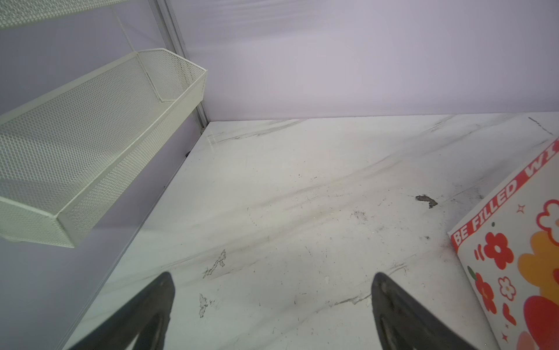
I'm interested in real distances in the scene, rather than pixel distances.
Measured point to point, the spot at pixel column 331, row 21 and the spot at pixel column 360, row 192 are 368 mm apart.
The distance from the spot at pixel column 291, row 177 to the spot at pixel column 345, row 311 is 238 mm.
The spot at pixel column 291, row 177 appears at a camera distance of 424 mm.
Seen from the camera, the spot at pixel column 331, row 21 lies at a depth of 451 mm.
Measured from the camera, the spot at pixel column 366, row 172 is 409 mm away.
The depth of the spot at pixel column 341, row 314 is 250 mm.
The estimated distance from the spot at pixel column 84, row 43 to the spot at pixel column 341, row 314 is 526 mm.
